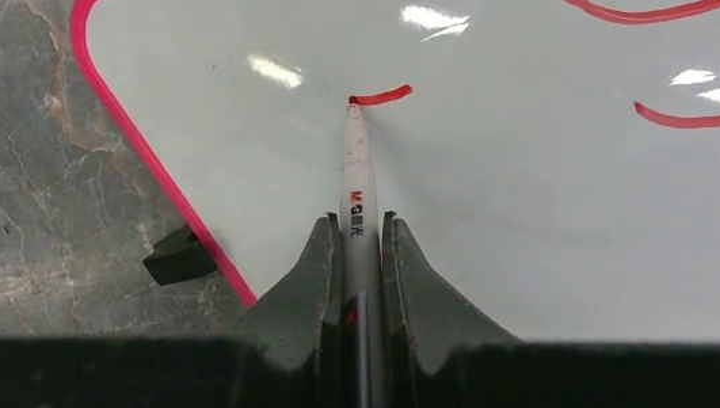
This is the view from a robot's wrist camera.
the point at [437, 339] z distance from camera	8 cm
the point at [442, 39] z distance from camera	17 cm
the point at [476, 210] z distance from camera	19 cm
